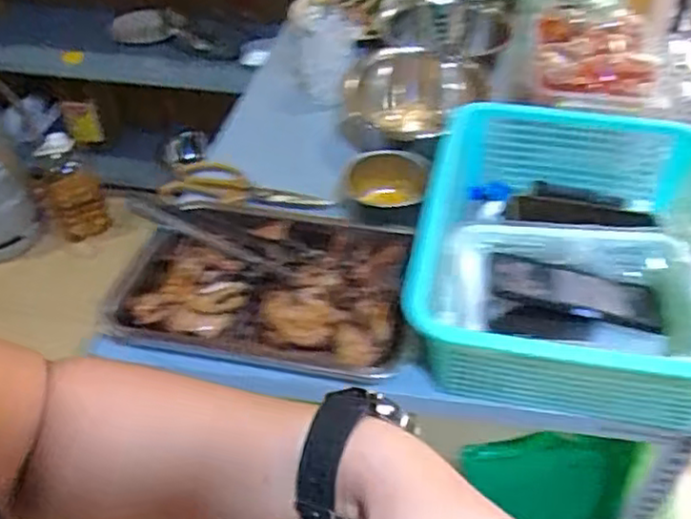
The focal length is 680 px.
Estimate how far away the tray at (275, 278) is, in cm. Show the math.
Endpoints: (112, 286), (406, 330)
Physical size ≈ 31.2 cm
Size in pixels = √((406 − 112)² + (330 − 286)²) = 297 px
Depth = focal length × physical size ÷ size in pixels = 680 × 31.2 ÷ 297 = 71.4 cm
